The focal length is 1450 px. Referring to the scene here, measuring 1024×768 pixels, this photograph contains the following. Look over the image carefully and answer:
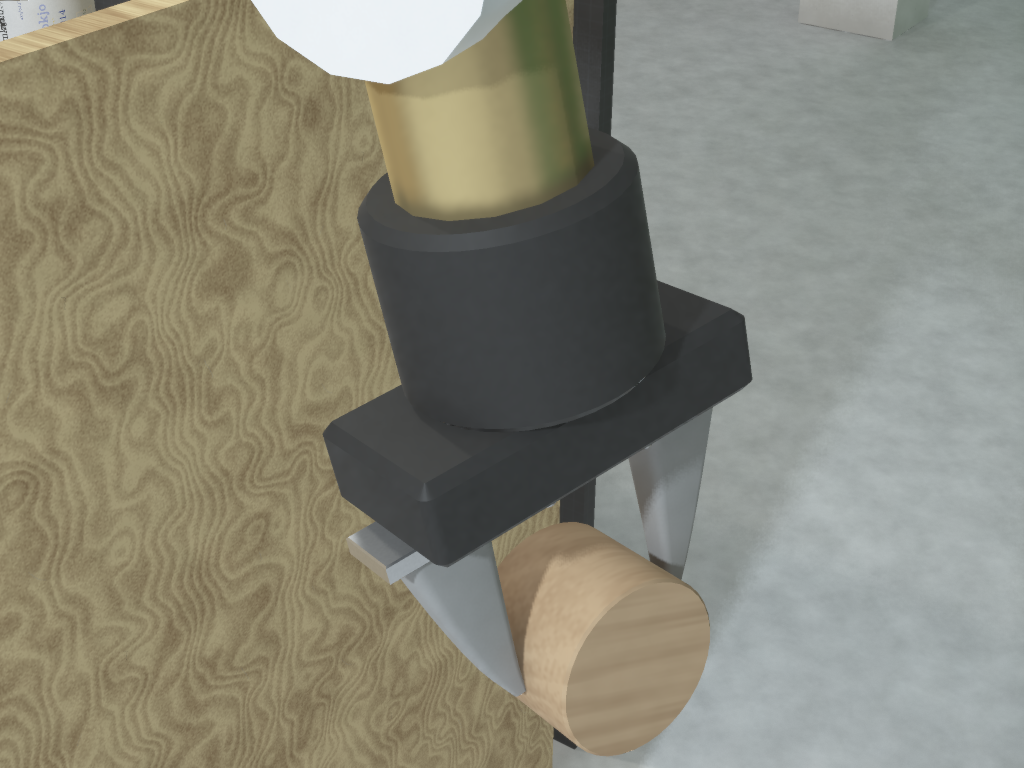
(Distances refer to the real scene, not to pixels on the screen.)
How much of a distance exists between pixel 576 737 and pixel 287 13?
0.711 ft

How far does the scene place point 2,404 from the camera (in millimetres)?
601

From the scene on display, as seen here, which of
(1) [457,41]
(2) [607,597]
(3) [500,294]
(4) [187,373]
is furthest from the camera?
(4) [187,373]

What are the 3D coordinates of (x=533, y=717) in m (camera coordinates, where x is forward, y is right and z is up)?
(1.149, 0.017, -0.264)

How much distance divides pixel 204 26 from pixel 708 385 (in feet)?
1.11

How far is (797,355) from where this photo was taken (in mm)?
2240

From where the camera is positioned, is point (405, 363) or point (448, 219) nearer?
point (448, 219)

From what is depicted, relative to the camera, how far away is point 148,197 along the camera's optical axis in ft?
2.08

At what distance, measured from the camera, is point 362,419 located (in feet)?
1.26

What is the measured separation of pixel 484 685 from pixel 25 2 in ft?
1.84

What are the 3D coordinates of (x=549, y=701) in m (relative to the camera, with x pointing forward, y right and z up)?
(0.412, 0.011, -0.090)

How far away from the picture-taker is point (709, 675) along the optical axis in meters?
1.63

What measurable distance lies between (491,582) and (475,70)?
14.4cm

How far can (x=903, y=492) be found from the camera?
193.1 cm

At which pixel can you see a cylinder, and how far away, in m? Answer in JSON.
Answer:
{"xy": [602, 637], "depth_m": 0.407}

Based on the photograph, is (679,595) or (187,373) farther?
(187,373)

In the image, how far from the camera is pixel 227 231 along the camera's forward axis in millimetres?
683

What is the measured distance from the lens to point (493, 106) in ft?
1.08
